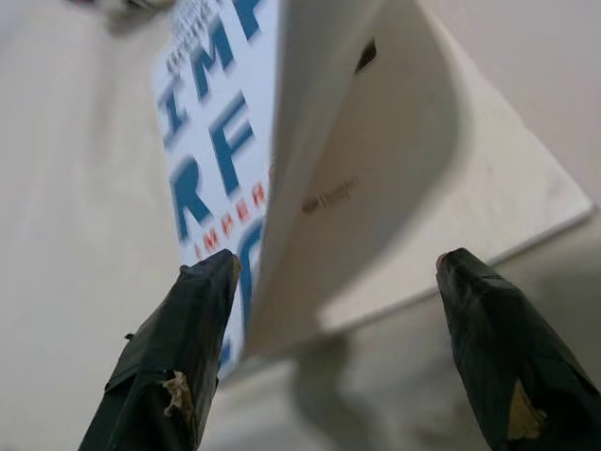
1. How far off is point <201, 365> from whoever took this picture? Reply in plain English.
That's 7.4 centimetres.
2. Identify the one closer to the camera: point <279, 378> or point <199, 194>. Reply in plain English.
The closer one is point <279, 378>.
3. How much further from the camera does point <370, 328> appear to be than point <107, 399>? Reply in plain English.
By about 5.2 centimetres.
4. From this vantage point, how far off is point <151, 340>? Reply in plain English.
Its depth is about 7.0 centimetres.
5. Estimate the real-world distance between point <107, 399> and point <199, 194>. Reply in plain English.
Best guess: 9.6 centimetres.
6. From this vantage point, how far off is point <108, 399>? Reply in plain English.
Close to 6.4 centimetres.
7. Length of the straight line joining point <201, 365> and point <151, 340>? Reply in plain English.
They're about 1.1 centimetres apart.
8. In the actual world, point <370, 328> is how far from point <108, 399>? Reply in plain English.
~7.4 centimetres
